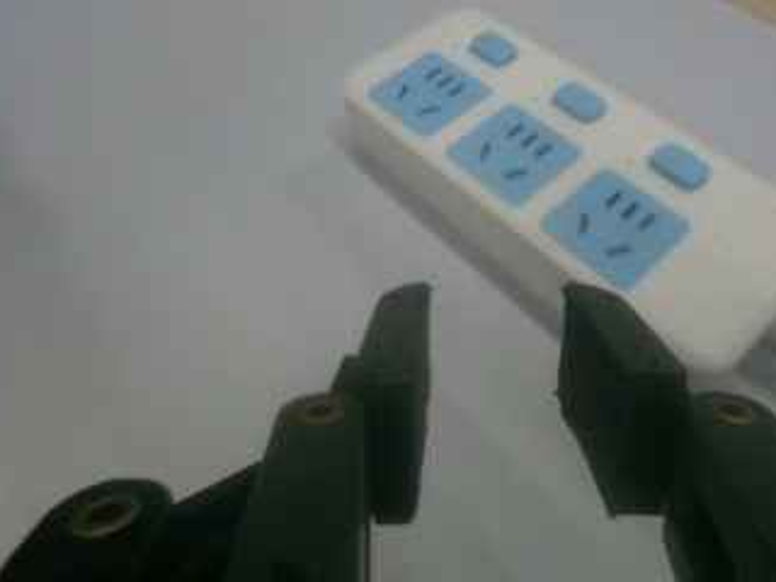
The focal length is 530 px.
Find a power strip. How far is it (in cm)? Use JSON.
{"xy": [595, 200], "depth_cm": 16.7}
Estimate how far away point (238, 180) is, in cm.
21.5
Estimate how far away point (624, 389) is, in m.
0.074
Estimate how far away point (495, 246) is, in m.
0.179
